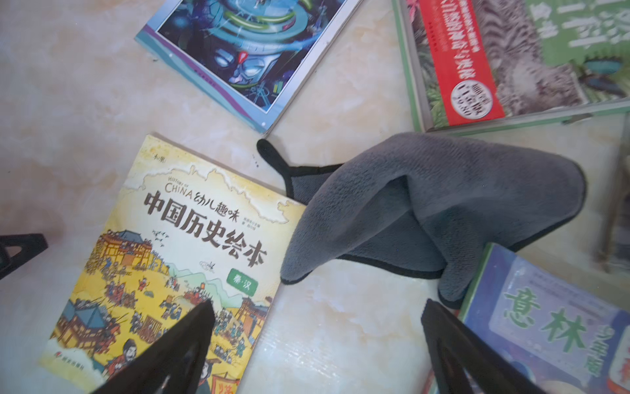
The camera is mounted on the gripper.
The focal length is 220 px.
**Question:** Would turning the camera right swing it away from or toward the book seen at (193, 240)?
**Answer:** Away from

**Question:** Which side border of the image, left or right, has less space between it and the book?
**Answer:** Left

